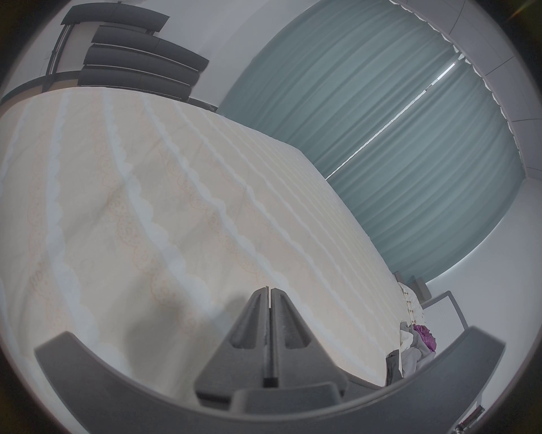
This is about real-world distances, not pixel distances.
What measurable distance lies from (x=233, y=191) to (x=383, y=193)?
60.25 inches

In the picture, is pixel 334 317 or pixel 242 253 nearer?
pixel 242 253

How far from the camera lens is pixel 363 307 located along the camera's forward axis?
0.906 feet

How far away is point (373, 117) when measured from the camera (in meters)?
1.051

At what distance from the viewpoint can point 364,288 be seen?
1.130ft

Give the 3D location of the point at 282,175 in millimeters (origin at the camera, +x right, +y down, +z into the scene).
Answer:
(35, -120, 413)

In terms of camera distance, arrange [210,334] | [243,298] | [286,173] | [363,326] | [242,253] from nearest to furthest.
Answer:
[210,334] → [243,298] → [242,253] → [363,326] → [286,173]

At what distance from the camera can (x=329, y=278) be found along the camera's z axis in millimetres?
249

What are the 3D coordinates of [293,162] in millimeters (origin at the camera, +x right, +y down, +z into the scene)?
(110, -258, 661)

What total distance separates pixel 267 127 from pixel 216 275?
1.846 m

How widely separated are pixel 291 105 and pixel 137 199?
1818mm

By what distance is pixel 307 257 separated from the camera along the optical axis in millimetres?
242

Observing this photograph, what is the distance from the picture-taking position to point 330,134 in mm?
1287

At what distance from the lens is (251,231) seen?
187 mm

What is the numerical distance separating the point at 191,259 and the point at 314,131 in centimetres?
163.3

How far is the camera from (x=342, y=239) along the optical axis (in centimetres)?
45.3

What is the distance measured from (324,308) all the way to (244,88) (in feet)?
7.877

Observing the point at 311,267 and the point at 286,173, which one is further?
the point at 286,173

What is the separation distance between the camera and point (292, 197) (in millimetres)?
362

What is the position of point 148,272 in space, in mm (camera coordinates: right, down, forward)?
(-88, 40, 83)

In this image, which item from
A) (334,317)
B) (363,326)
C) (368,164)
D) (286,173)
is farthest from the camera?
(368,164)

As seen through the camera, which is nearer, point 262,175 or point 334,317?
point 334,317

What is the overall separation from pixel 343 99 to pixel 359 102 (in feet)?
0.547
